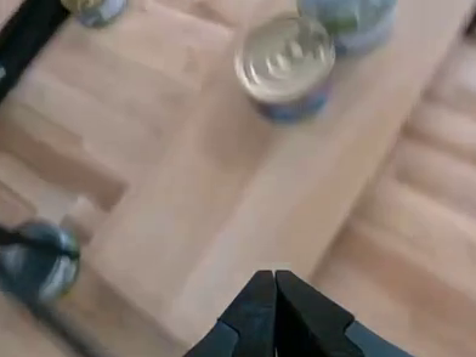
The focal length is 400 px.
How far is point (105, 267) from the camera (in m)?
0.37
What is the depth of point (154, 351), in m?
0.38
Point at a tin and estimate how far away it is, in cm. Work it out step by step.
Pixel: (285, 55)
Opposite edges: (267, 23), (313, 115)
Size in pixels = sqrt((313 - 267)**2 + (115 - 23)**2) = 103 px
Actual size ~ 9.0 cm
Distance = focal length * actual size / size in pixels = 400 * 9.0 / 103 = 35.0 cm
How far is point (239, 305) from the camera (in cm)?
8.2
